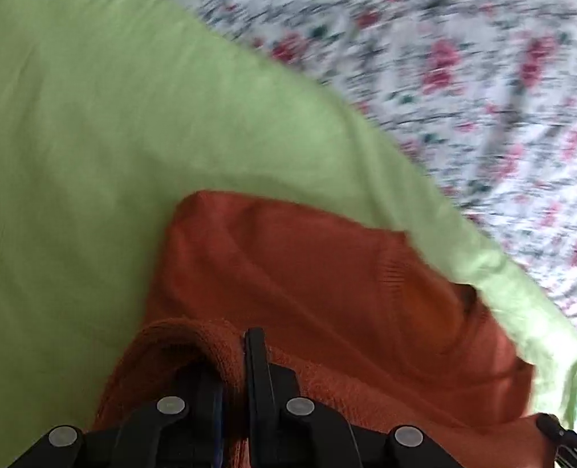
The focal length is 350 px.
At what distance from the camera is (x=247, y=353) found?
3.84 inches

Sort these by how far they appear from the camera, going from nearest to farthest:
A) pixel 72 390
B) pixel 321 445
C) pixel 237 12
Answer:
pixel 321 445
pixel 72 390
pixel 237 12

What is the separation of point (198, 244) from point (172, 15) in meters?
0.189

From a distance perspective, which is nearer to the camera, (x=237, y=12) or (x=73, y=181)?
(x=73, y=181)

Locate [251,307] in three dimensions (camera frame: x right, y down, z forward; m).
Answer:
(-0.020, 0.041, 0.193)

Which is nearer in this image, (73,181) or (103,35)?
(73,181)

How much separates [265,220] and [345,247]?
0.209ft

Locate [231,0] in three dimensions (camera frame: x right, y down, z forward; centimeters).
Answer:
(-3.9, -19.2, 23.9)

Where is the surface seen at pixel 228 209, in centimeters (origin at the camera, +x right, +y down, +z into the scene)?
(-3.5, -1.4, 20.4)

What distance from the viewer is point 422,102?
0.302 m

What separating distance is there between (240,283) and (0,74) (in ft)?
0.657

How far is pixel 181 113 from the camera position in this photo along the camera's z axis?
0.215 meters

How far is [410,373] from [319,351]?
0.096 m

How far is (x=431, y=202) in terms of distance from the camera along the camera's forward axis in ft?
1.127

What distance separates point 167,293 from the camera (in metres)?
0.169

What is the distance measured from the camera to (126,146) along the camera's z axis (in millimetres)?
187

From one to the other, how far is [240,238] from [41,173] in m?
0.120

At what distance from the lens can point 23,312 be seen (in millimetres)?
129

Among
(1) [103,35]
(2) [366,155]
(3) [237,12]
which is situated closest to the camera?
(1) [103,35]

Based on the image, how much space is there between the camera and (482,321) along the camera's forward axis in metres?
0.328

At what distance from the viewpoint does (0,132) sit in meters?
0.141

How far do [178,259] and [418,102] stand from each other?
0.260 m

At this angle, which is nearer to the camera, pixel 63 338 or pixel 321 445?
pixel 321 445
